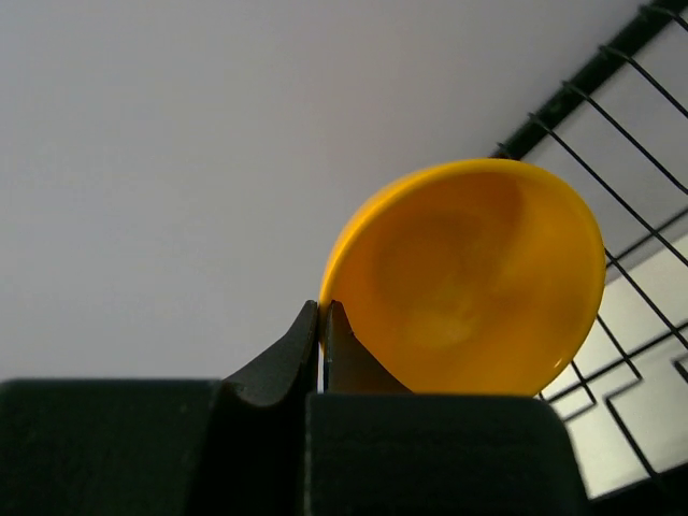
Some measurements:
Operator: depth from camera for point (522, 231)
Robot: Its depth is about 17.2 centimetres.
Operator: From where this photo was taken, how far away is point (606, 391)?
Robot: About 20.2 centimetres from the camera.
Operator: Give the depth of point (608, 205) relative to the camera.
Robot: Its depth is about 25.0 centimetres.
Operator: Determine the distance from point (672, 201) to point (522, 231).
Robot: Around 13.2 centimetres.
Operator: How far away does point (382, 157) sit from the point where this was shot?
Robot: I'd estimate 26.2 centimetres.
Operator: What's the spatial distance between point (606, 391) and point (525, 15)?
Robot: They're about 19.2 centimetres apart.
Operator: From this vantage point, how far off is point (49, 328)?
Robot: 36.0 centimetres.
